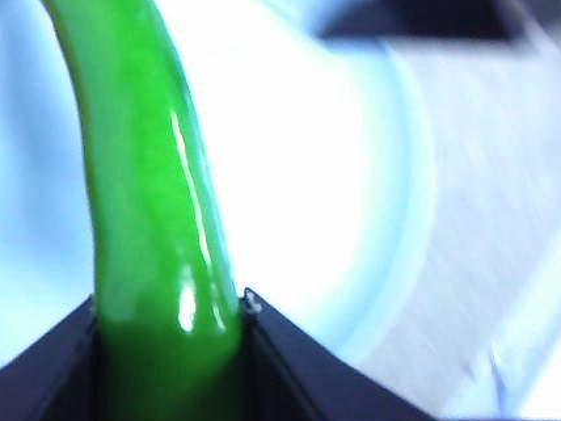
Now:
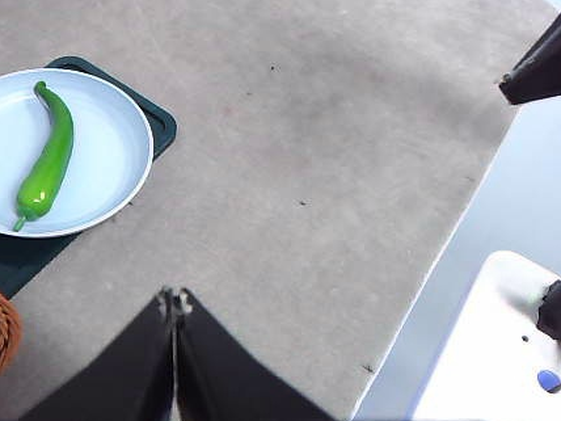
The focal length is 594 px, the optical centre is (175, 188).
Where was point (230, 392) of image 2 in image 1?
on the gripper
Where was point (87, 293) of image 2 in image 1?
hidden
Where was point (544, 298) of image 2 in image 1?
out of view
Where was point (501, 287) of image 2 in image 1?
out of view
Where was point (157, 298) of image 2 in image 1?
on the gripper
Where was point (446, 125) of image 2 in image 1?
out of view
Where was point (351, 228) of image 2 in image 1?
[475, 174]
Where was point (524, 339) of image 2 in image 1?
out of view
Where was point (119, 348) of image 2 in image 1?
on the gripper
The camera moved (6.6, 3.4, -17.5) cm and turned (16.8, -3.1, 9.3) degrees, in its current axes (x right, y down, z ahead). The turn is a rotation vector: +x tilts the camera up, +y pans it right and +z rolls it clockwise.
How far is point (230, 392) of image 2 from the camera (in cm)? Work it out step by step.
Same point in image 1: it moves with the camera, so can't triangulate
Depth ≈ 8.6 cm
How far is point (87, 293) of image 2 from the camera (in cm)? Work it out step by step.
Same point in image 1: hidden, so can't triangulate
Depth ≈ 50.0 cm
